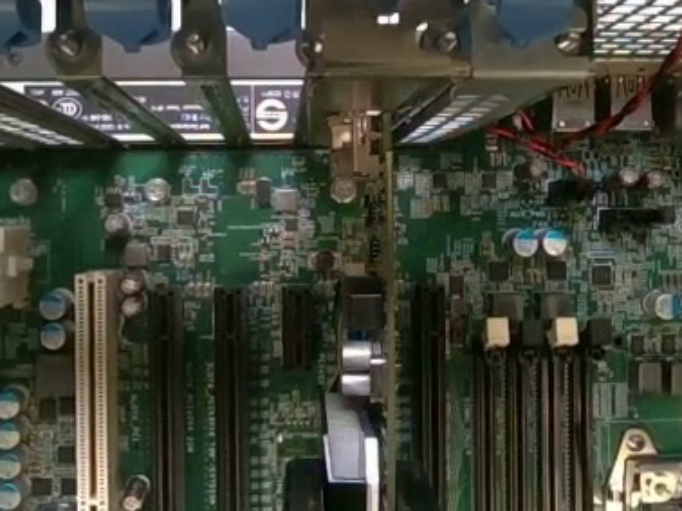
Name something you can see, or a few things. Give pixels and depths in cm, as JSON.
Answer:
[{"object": "motherboard", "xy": [590, 257], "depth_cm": 23.2}]

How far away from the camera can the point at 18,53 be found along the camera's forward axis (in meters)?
0.110

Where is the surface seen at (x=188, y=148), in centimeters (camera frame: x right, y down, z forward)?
(-4.8, -3.4, 22.0)

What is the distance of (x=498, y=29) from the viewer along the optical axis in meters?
0.113

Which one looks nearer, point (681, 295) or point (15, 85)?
point (15, 85)

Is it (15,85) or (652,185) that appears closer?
(15,85)

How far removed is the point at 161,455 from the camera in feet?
0.726

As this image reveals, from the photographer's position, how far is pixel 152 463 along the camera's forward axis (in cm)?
22.1

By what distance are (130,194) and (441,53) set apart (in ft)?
0.439

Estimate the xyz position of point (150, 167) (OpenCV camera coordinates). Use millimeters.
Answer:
(-60, -28, 219)

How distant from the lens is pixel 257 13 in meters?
0.101

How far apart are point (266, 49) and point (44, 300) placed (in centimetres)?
13.9

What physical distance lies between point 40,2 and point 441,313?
0.505 feet

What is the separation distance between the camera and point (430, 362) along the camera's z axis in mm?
226

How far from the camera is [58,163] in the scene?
21.7 centimetres

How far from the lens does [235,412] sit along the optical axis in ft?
0.734

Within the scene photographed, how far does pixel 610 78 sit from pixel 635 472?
12.2cm
